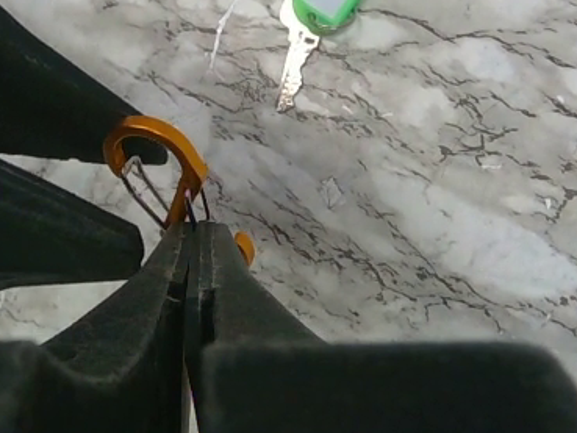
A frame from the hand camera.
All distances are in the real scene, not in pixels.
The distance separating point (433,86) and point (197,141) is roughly 9.4 cm.
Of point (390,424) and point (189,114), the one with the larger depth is point (189,114).
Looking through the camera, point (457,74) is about 22.2 cm away.
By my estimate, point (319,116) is 23.5 cm from the camera.
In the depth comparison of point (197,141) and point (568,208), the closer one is point (568,208).
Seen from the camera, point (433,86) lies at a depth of 22.4 cm.
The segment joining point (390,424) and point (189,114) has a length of 22.7 cm.
